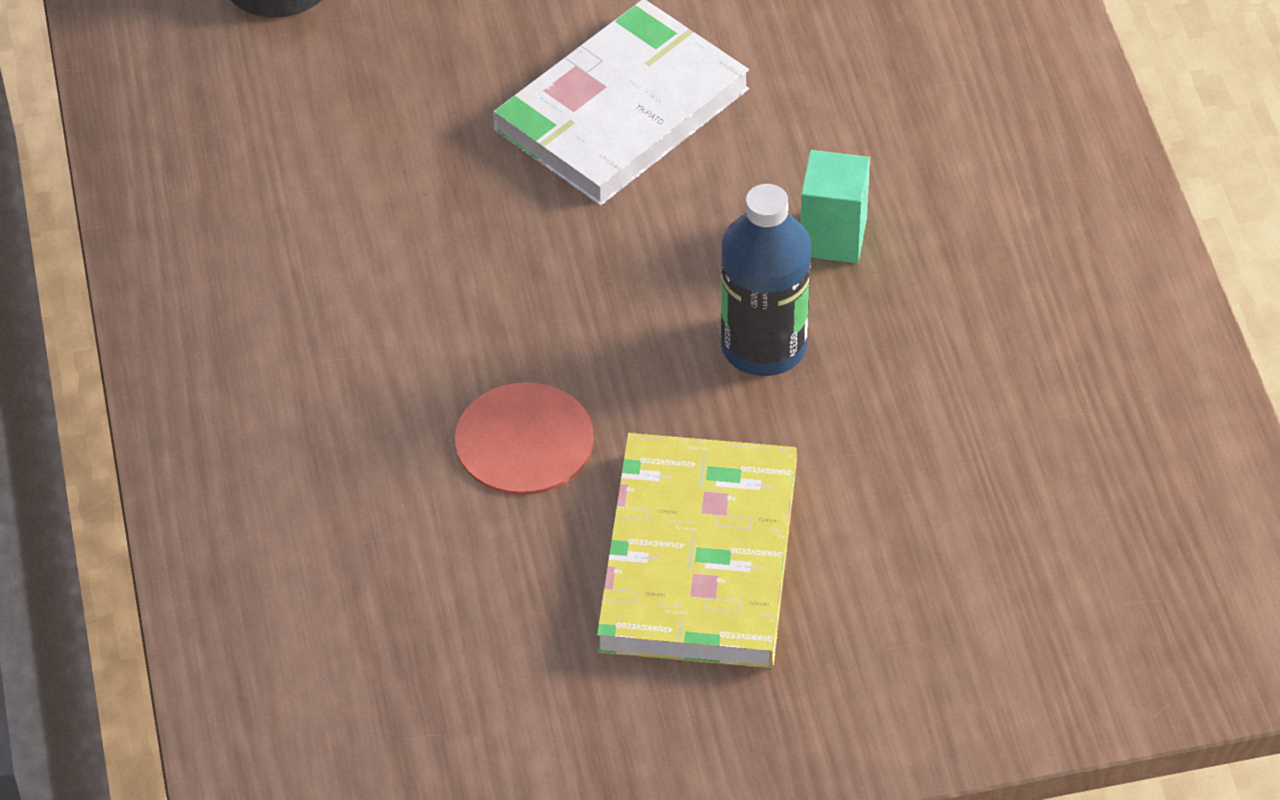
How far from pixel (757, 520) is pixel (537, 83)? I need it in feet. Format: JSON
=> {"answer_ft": 1.5}
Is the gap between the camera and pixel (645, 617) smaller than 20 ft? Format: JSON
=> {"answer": true}
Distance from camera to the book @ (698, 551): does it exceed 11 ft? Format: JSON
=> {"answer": false}
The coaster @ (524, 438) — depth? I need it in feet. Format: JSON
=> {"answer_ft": 8.6}
